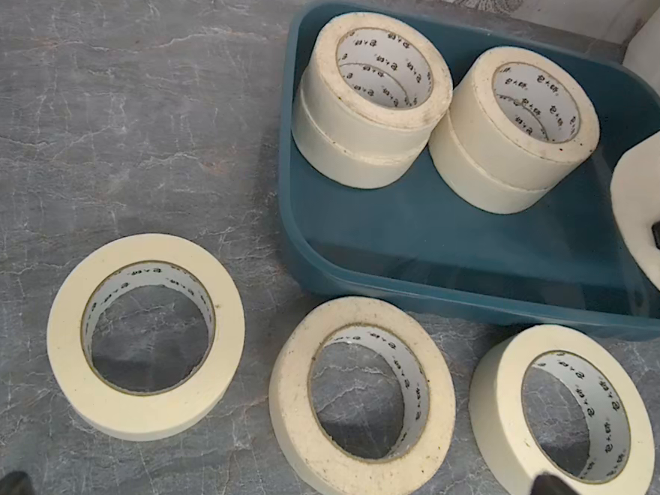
Q1. Which way should the roll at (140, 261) slide to reach the nearer side edge of the photo, right or left?
A1. Left.

Q2. If you push the roll toward the centre of the photo, on which side of it are you, left or right?
A2. Left.

